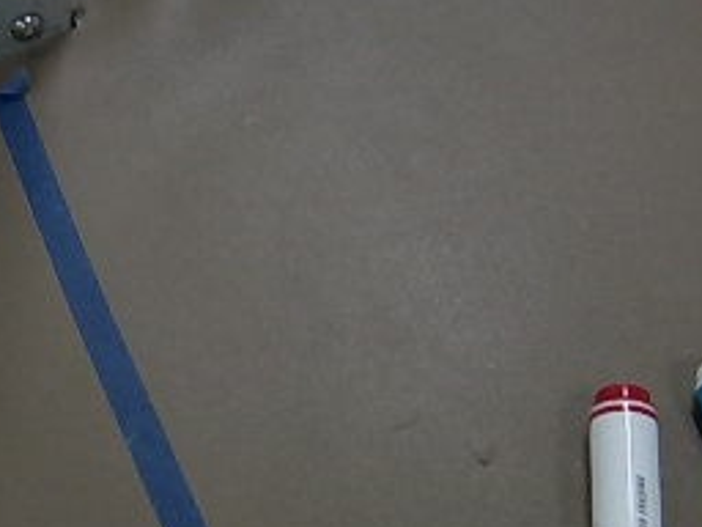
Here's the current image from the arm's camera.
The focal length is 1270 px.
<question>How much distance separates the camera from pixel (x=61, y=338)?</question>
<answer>33.7 centimeters</answer>
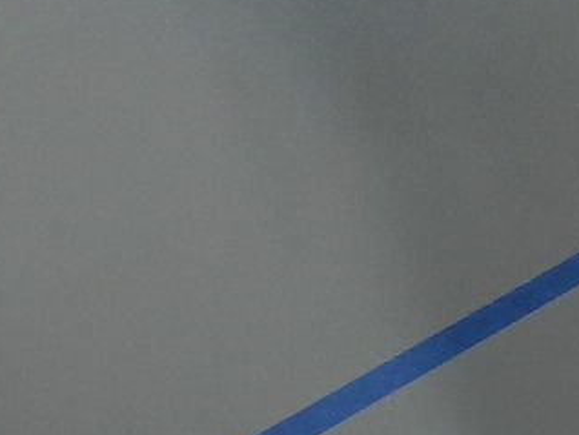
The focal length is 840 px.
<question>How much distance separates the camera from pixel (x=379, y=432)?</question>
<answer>28.8 centimeters</answer>
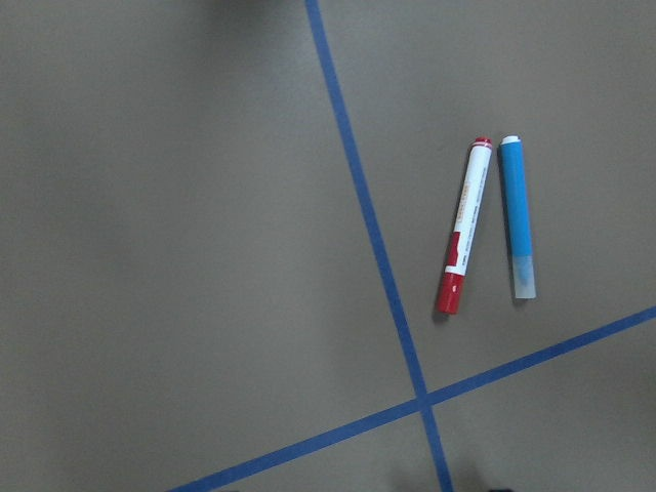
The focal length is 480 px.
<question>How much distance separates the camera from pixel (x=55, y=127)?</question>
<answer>30.5 centimeters</answer>
